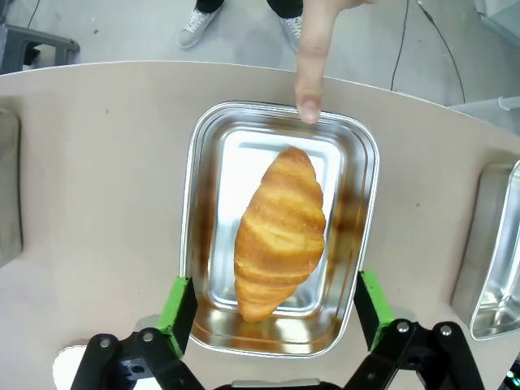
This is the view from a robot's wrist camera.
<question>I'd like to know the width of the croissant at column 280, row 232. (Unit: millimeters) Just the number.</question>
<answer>66</answer>
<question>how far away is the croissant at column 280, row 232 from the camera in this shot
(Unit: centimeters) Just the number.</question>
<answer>20.4</answer>
